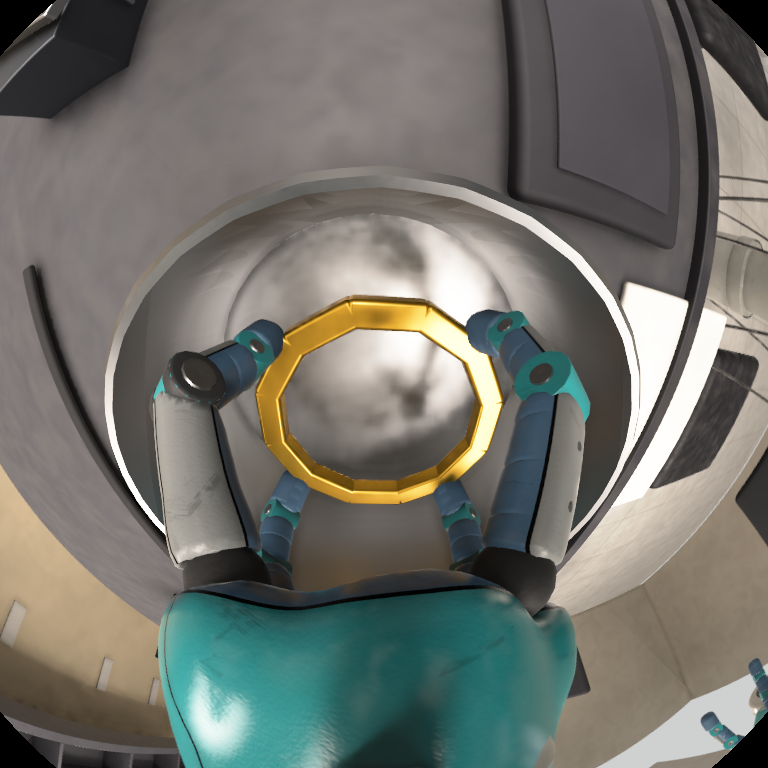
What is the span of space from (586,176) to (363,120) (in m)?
0.112

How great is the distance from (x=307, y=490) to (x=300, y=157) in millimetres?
161

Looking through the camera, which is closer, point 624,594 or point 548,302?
point 548,302

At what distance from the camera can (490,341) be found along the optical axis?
0.086 meters

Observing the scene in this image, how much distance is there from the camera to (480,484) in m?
0.170

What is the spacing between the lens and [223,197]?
0.120 m

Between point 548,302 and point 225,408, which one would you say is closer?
point 548,302

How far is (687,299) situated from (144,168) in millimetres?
381

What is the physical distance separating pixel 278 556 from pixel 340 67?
225 mm

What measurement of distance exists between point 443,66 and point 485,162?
0.194 ft

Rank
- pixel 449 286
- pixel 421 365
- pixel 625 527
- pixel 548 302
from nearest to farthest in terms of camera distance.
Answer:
pixel 548 302 < pixel 449 286 < pixel 421 365 < pixel 625 527

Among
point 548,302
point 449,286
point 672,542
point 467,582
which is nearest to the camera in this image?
point 467,582

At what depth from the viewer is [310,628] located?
26 millimetres

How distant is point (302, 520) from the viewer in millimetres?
165

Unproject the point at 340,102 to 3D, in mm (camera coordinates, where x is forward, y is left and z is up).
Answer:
(101, 21, 135)

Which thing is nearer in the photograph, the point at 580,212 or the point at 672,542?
the point at 580,212

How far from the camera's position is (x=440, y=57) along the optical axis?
0.285ft

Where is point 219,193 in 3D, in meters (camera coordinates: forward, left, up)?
(0.118, 0.084, 0.097)

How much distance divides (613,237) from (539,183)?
0.073 m

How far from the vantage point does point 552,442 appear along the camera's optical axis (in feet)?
0.160

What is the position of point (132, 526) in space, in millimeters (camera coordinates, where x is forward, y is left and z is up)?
(260, 317, -179)

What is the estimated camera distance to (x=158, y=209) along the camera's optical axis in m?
0.116

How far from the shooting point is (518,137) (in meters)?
0.099
